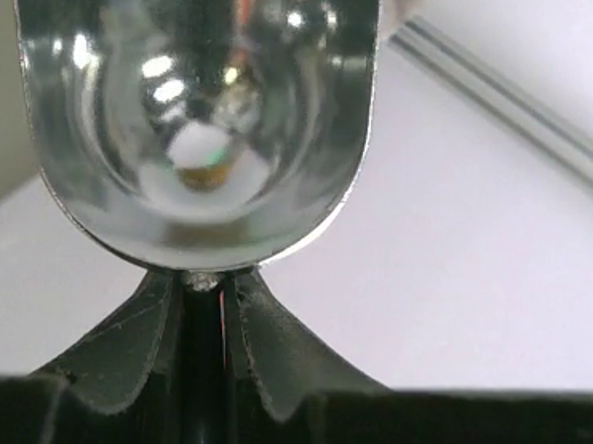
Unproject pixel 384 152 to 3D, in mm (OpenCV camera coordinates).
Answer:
(82, -66, 601)

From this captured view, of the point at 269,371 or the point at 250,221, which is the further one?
the point at 250,221

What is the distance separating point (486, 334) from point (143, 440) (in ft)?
1.75

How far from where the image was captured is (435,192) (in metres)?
0.59

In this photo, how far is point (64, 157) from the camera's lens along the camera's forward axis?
10.0 centimetres

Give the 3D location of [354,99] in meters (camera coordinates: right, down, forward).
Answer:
(0.010, -0.021, 0.110)

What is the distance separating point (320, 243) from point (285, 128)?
441 mm

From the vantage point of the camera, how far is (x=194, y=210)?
4.14 inches

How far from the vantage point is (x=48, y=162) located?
0.327 ft

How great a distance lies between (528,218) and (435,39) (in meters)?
0.20

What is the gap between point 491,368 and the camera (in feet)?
1.75

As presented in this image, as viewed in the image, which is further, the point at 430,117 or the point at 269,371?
the point at 430,117

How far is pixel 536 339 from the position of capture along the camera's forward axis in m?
0.55

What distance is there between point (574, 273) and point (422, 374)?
17.8 cm

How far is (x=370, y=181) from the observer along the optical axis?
585mm

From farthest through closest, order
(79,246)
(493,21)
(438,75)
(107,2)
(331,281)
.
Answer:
(438,75) → (493,21) → (331,281) → (79,246) → (107,2)

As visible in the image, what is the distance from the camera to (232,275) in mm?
115

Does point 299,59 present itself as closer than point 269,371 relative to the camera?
No

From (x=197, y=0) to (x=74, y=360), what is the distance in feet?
0.20

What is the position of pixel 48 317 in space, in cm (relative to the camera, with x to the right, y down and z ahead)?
(-19.1, 7.4, 47.1)

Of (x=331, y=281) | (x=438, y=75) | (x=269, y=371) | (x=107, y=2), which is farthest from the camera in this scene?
(x=438, y=75)

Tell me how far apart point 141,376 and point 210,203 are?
40 millimetres

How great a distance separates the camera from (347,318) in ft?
1.72
